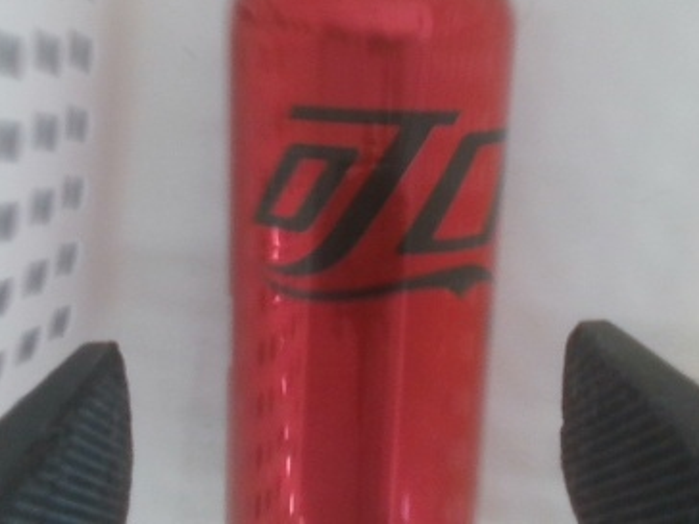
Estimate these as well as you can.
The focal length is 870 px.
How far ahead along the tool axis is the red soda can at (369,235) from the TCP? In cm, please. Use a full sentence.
Measured along the approach axis, the fingertips are short of the red soda can at (369,235) by 5 cm.

